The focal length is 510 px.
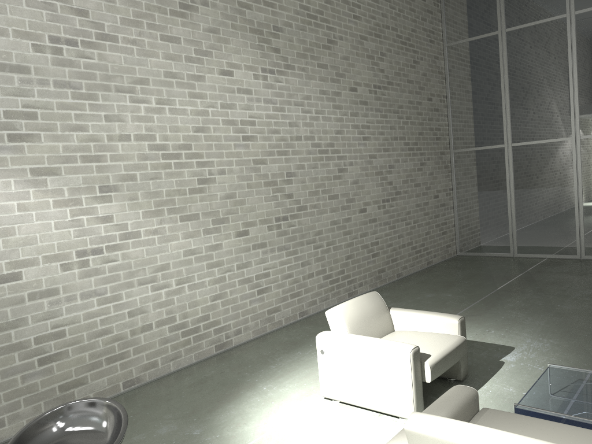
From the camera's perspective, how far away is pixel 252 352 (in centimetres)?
532

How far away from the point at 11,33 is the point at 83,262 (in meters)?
1.86

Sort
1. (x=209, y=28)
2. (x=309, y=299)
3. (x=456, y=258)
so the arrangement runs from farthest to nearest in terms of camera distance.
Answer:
(x=456, y=258)
(x=309, y=299)
(x=209, y=28)

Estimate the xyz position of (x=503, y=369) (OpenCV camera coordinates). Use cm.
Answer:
(175, 124, 434)

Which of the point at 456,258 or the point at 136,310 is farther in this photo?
the point at 456,258

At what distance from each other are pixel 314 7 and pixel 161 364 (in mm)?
4797

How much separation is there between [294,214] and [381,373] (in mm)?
3032

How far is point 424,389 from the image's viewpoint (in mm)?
4070

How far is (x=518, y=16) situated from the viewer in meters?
8.74

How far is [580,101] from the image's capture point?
829cm

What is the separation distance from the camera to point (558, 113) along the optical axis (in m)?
8.52

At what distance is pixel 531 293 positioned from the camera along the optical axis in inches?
262

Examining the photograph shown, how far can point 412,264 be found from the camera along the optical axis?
8626 millimetres

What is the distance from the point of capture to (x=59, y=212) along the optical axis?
4.15m

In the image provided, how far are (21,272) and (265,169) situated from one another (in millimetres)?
2873

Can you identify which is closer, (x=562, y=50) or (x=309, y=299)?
(x=309, y=299)

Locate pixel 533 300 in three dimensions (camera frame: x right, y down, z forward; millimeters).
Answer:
(2944, 970, 6345)

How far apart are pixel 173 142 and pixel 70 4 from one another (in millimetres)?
1438

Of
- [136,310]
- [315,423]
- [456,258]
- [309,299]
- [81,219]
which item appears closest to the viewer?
[315,423]

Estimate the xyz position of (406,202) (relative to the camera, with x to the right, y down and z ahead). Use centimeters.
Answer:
(182, -32, 849)

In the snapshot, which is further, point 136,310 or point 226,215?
point 226,215

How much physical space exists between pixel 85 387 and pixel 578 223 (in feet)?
25.7

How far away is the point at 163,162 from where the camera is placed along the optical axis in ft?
16.1
